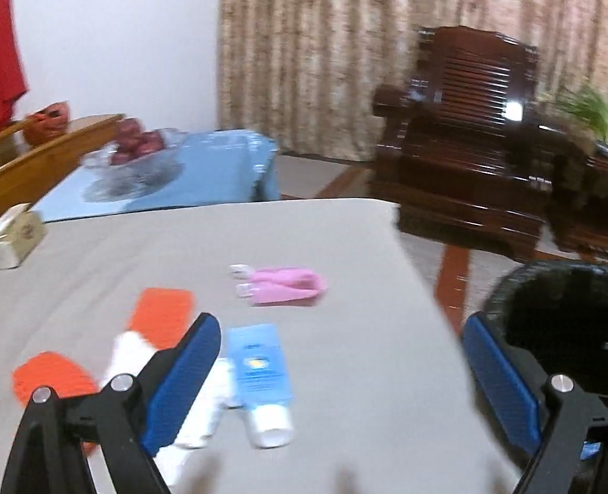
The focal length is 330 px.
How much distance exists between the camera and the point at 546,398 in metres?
0.057

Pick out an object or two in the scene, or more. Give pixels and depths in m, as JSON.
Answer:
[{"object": "grey table", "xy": [351, 465], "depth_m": 0.202}]

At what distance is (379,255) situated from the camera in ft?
1.402

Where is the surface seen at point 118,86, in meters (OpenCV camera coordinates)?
(-1.143, -0.924, 1.529)

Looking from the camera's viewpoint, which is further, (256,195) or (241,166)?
(256,195)

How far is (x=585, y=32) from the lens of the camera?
994 millimetres

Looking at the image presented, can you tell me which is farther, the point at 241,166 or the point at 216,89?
the point at 216,89

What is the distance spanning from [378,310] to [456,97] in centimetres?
163.9

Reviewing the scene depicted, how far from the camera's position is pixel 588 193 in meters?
1.046

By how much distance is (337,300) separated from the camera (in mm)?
359

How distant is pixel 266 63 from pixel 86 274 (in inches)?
86.37

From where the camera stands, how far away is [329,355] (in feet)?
0.969

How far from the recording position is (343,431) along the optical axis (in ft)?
0.748

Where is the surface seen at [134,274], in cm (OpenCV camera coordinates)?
(-23.4, 3.9, 40.3)

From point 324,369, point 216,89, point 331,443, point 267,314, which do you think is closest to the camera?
point 331,443

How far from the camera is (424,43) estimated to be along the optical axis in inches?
56.93

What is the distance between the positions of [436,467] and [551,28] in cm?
217.3

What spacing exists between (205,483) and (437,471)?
0.174 m
